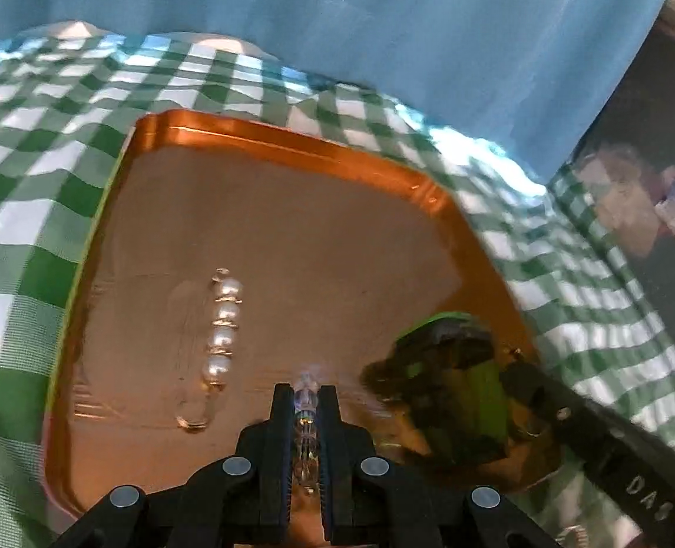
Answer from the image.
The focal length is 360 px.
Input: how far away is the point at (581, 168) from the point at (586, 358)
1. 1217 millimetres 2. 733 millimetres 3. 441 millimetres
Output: 3. 441 millimetres
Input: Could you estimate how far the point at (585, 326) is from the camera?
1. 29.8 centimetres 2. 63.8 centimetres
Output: 1. 29.8 centimetres
